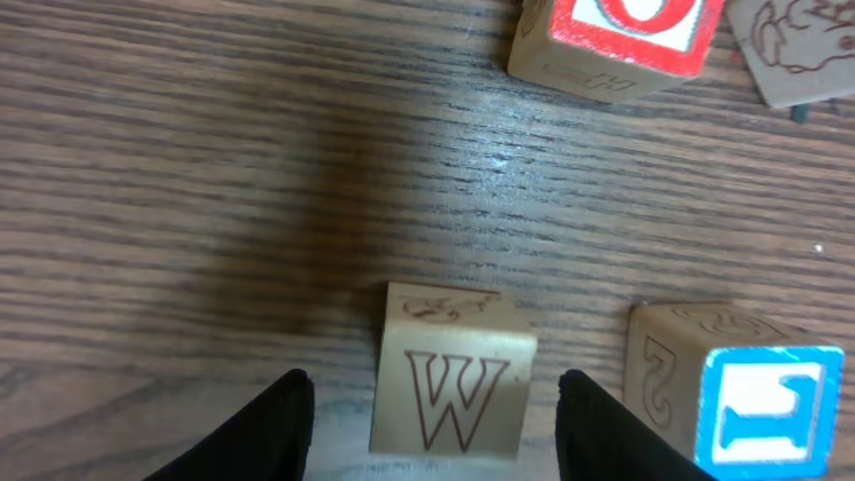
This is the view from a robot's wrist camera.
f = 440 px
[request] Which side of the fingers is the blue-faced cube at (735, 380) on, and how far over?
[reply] Right: 0.063 meters
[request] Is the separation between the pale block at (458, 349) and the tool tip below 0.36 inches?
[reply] No
